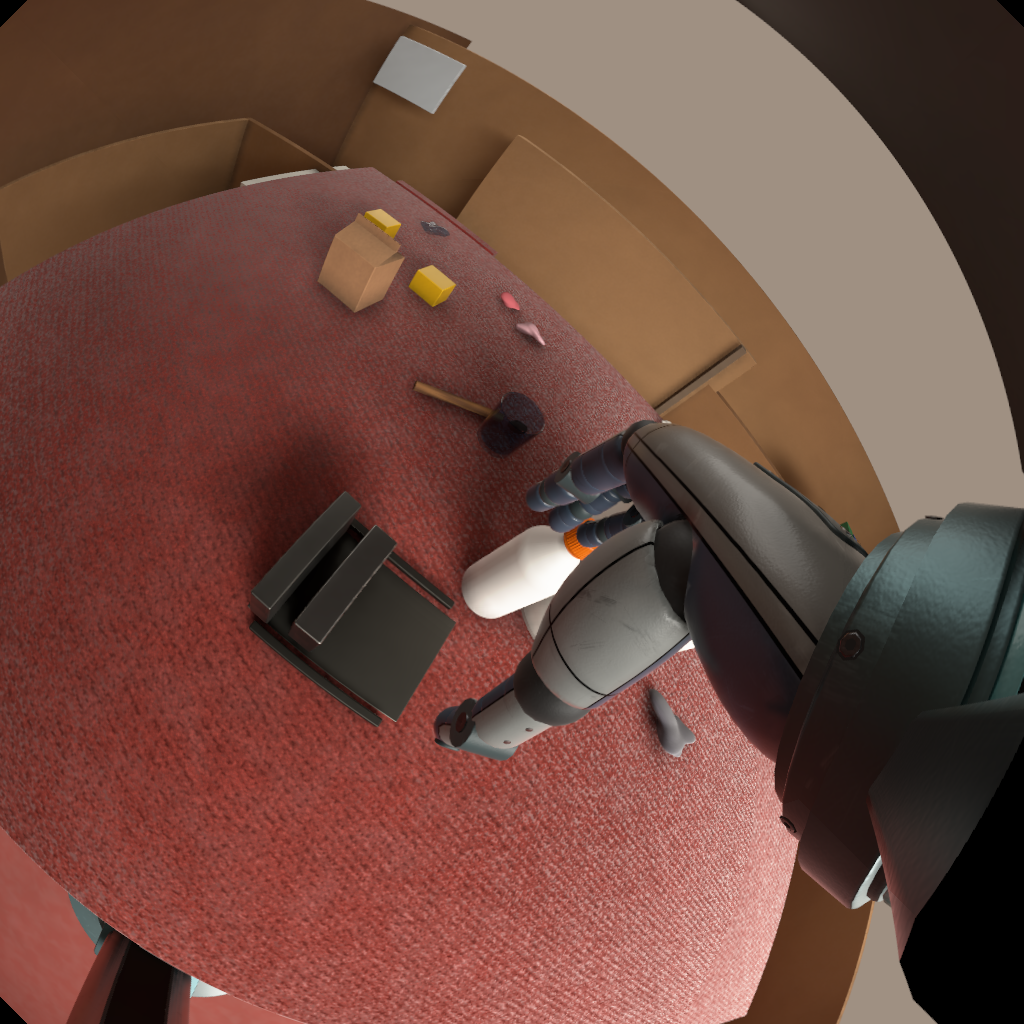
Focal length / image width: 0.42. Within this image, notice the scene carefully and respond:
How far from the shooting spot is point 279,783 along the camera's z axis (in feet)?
0.908

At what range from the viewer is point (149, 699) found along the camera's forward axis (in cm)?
24.0

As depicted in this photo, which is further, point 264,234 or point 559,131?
point 559,131

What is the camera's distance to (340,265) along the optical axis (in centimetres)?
49.9

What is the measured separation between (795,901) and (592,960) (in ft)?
5.858

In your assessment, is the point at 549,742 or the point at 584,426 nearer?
the point at 549,742

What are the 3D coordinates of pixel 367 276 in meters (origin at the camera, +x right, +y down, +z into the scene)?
(-0.198, -0.323, 0.499)

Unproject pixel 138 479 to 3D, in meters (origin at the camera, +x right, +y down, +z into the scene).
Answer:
(-0.364, -0.032, 0.301)

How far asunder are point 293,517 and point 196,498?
0.105 metres

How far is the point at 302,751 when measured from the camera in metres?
0.302

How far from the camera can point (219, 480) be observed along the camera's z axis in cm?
35.6

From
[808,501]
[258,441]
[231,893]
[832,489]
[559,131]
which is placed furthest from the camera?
[832,489]

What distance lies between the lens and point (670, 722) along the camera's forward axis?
1.757ft

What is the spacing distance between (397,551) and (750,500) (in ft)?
1.354

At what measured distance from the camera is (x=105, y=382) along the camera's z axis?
11.78 inches

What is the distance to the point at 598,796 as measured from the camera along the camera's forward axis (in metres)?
0.446

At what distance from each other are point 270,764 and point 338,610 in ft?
0.520

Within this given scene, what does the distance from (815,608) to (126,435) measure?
515 millimetres

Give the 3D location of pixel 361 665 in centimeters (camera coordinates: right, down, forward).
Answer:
(-14.3, 14.6, 37.0)

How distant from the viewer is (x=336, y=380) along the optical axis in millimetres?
486

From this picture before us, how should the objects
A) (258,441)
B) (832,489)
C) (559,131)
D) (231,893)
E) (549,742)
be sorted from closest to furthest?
(231,893), (258,441), (549,742), (559,131), (832,489)

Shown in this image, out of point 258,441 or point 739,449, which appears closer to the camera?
point 258,441

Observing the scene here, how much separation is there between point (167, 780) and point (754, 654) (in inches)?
16.29
